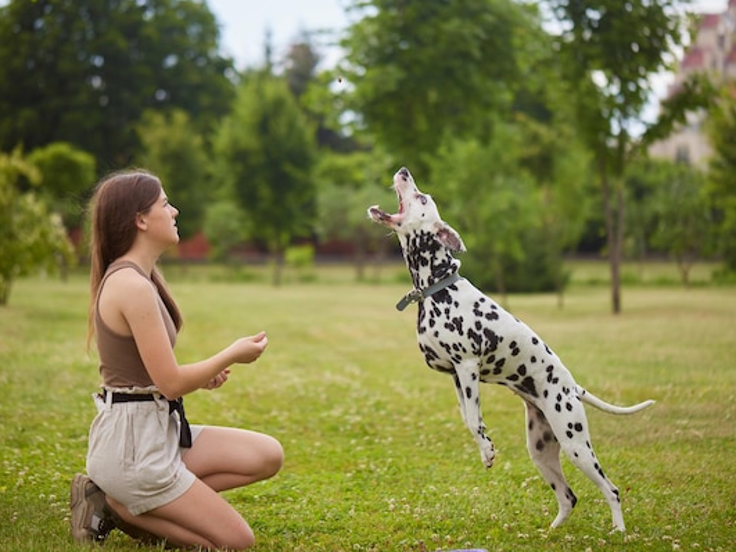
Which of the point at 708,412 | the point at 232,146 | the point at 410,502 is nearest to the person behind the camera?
the point at 410,502

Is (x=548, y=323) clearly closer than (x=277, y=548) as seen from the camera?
No

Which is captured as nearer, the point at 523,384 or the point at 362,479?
the point at 523,384

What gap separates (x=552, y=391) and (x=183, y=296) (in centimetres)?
2810

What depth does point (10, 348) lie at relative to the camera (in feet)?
50.9

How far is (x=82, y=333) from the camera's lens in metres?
18.8

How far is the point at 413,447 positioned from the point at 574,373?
476 centimetres

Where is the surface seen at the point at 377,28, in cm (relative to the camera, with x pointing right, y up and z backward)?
(25, 643, -2310)

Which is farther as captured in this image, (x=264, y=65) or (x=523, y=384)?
(x=264, y=65)

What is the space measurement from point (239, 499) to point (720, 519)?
3436 mm

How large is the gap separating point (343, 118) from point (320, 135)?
1971 inches

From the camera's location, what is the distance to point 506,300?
28380 mm

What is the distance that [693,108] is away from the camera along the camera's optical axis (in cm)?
2099

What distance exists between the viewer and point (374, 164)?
27651 millimetres

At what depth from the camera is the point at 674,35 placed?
20495mm

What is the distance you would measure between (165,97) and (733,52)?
41031 millimetres

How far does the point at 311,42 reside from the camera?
255ft

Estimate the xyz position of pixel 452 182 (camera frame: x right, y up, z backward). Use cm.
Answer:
(244, 270, -2562)

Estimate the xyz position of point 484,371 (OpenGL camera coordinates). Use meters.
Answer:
(0.72, -0.59, -5.47)

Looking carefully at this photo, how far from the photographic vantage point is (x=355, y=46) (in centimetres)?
2327

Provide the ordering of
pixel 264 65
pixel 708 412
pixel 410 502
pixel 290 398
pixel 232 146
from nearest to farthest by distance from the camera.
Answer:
1. pixel 410 502
2. pixel 708 412
3. pixel 290 398
4. pixel 232 146
5. pixel 264 65

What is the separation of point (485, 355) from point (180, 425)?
1852 millimetres

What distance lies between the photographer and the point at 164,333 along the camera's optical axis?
15.7ft
